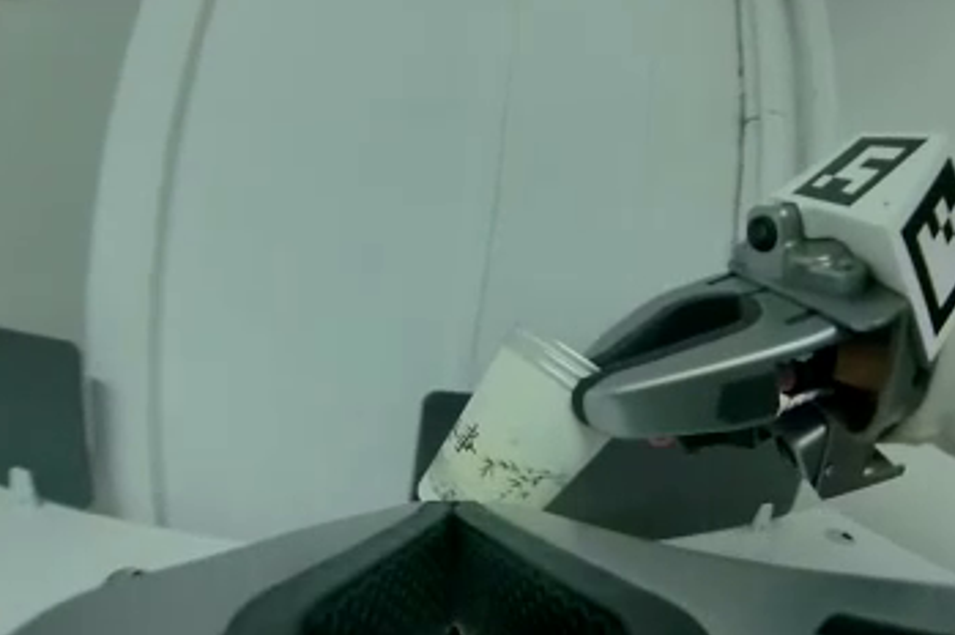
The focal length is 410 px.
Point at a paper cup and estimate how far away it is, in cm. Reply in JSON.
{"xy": [515, 447], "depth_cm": 16.3}
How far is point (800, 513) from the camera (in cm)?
71.1
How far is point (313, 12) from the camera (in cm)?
51.3
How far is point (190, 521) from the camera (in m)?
0.55
